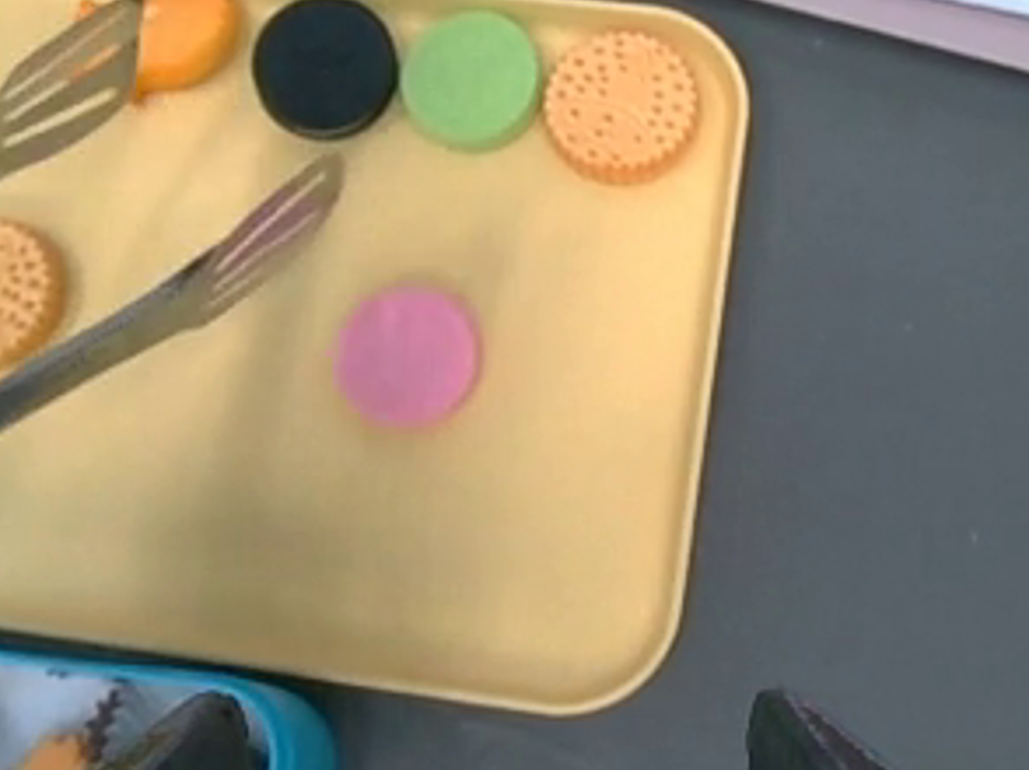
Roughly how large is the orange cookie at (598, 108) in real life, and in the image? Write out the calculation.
Physical size ≈ 4.7 cm
Endpoints: (544, 108), (698, 108)
Size in the image = 698 - 544 = 154 px
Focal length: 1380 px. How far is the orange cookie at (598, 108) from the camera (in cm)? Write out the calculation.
Depth = focal length · physical size / size in the image = 1380 · 4.7 / 154 = 42.1 cm
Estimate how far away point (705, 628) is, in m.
0.405
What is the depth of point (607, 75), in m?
0.425
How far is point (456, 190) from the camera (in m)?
0.433
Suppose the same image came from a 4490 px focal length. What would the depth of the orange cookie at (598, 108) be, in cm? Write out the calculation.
Depth = focal length · physical size / size in the image = 4490 · 4.7 / 154 = 137.0 cm
